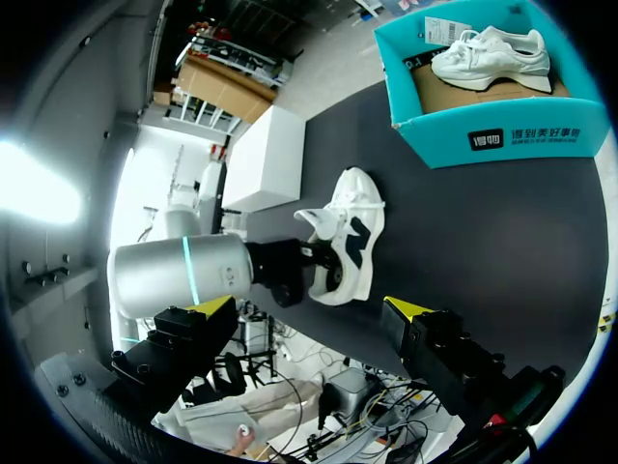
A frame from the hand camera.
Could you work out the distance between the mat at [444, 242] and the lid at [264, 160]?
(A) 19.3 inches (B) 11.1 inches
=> A
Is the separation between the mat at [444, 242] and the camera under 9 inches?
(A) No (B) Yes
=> A
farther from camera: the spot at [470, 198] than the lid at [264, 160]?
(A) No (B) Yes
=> A
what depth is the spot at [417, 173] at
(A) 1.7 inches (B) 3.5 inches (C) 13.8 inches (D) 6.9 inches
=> C
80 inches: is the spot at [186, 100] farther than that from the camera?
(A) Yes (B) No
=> A
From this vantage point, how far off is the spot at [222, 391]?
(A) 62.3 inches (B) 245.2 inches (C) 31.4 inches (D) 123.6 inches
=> A
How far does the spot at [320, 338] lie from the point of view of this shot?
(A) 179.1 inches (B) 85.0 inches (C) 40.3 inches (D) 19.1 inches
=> D
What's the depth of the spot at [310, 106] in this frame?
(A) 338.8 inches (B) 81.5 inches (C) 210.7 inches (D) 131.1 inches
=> B
